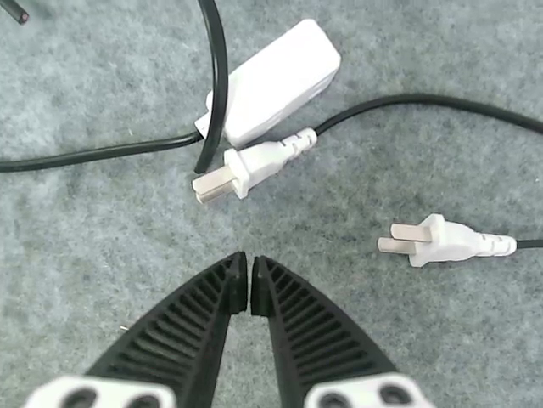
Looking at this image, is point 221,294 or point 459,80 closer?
point 221,294

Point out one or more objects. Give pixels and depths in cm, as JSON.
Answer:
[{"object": "white two-prong plug", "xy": [250, 167], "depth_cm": 14.3}, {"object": "white socket block", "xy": [276, 82], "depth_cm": 13.4}]

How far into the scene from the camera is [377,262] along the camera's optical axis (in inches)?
6.36

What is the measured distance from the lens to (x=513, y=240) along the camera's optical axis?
0.507 feet

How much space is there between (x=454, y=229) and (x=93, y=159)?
145mm

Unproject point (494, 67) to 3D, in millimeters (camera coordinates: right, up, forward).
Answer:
(97, 57, 166)

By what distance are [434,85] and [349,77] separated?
0.120 ft

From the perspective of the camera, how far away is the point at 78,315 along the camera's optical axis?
159 mm

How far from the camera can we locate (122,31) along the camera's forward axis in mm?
164

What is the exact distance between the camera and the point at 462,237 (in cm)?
14.6

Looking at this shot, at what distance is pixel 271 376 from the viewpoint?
159 millimetres

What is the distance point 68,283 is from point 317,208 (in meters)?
0.108

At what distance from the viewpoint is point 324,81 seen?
141 millimetres

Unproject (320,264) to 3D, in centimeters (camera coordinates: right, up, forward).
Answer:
(2.2, -2.7, 16.1)

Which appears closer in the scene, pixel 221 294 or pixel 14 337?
pixel 221 294

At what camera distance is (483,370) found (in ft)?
0.527

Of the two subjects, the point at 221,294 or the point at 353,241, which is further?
the point at 353,241

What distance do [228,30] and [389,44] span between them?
0.069m
